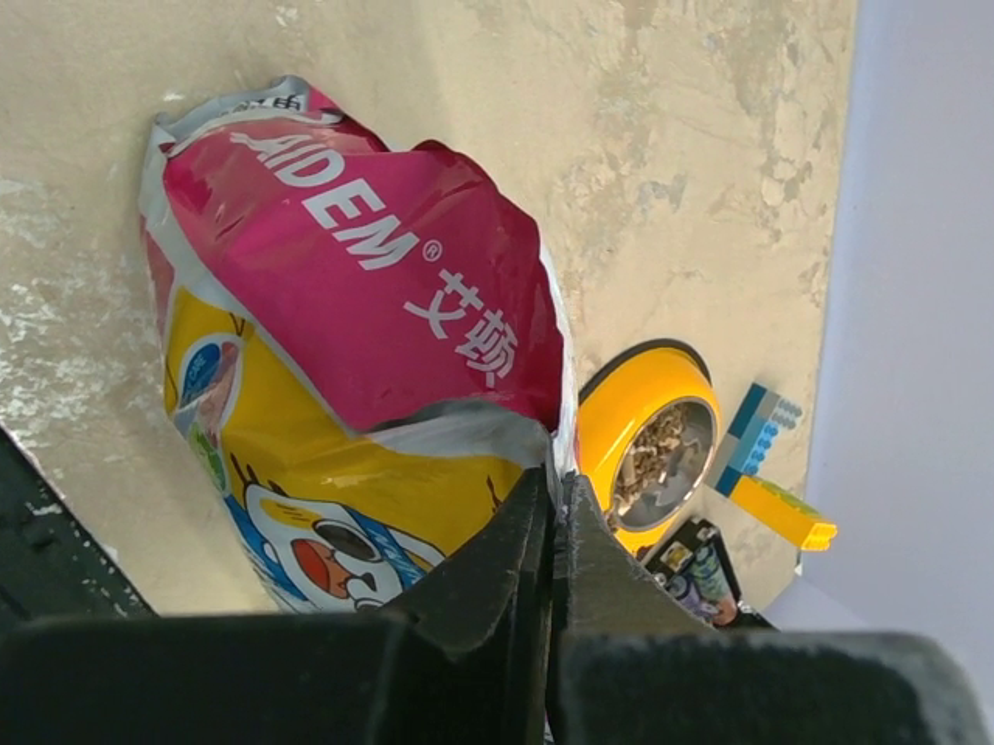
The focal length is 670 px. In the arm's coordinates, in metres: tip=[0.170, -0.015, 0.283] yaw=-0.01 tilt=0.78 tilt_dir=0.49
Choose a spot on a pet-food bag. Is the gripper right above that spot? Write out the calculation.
Pet-food bag: pixel (361, 314)
Spot straight below the gripper: (498, 443)
Offset right in the image ~ -0.010 m
Offset up in the image ~ 0.021 m
Image right, in the arm's axes = (cos(yaw), sin(yaw)) = (cos(-0.01), sin(-0.01)) = (1.000, -0.010)
Image up, in the arm's axes = (-sin(yaw), cos(yaw)) = (0.010, 1.000)
Move = offset right * image right + offset up * image up = -0.010 * (1.000, -0.010) + 0.021 * (0.010, 1.000) = (-0.010, 0.021) m
Target = tip + move = (0.170, -0.015) + (-0.010, 0.021) = (0.160, 0.006) m
Distance to move = sqrt((-0.010)**2 + 0.021**2) = 0.023 m
Lined up (within 0.02 m)? 0.023 >= 0.02, so no
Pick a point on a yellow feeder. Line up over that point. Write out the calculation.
Yellow feeder: pixel (653, 379)
Spot straight below the gripper: (498, 443)
Offset right in the image ~ 0.307 m
Offset up in the image ~ -0.185 m (measured in the arm's xy plane; from this camera angle, the point appears above the landing spot)
Image right, in the arm's axes = (cos(yaw), sin(yaw)) = (cos(-0.01), sin(-0.01)) = (1.000, -0.010)
Image up, in the arm's axes = (-sin(yaw), cos(yaw)) = (0.010, 1.000)
Move = offset right * image right + offset up * image up = 0.307 * (1.000, -0.010) + (-0.185) * (0.010, 1.000) = (0.305, -0.188) m
Target = tip + move = (0.170, -0.015) + (0.305, -0.188) = (0.475, -0.203) m
Distance to move = sqrt(0.305**2 + (-0.188)**2) = 0.358 m
Lined up before moving (within 0.02 m)? 0.358 >= 0.02, so no
